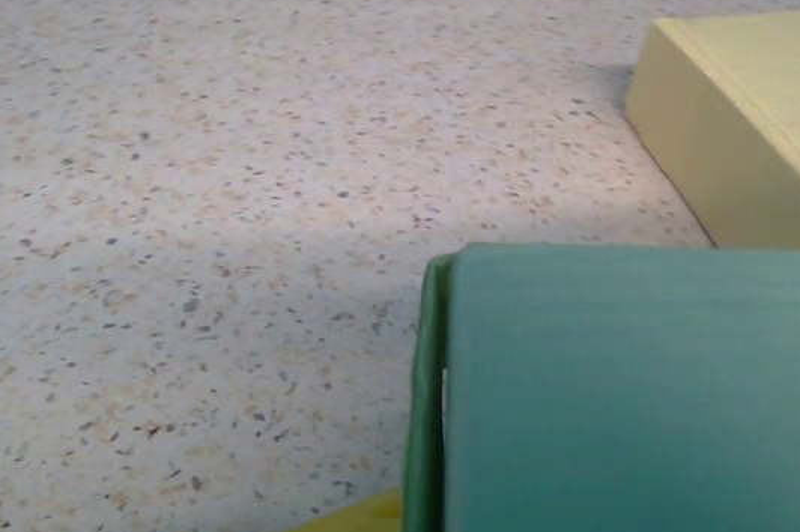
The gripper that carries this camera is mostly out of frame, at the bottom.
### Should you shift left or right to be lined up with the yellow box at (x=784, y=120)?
Right

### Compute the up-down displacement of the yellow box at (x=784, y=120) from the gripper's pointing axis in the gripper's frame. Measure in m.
0.042 m up

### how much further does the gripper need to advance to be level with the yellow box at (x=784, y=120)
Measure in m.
0.112 m

